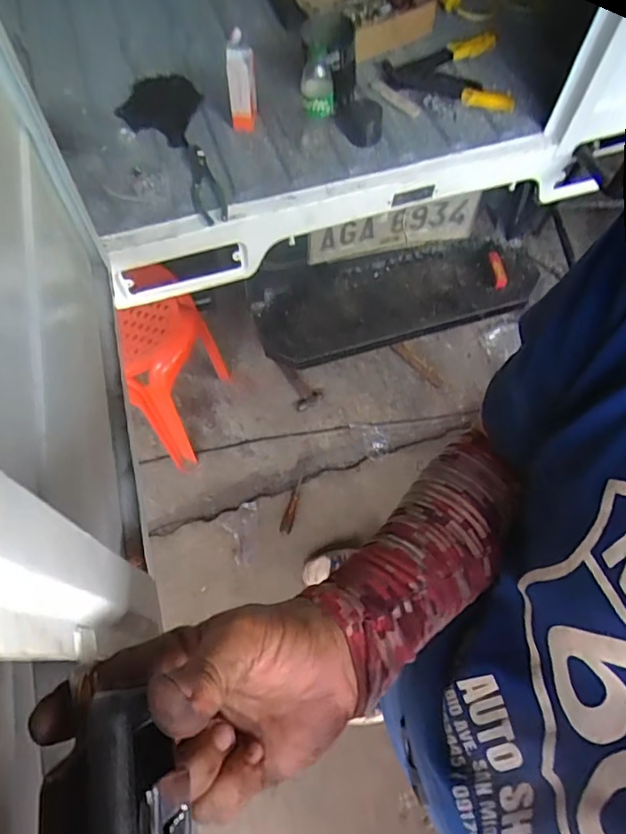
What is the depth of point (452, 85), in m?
0.997
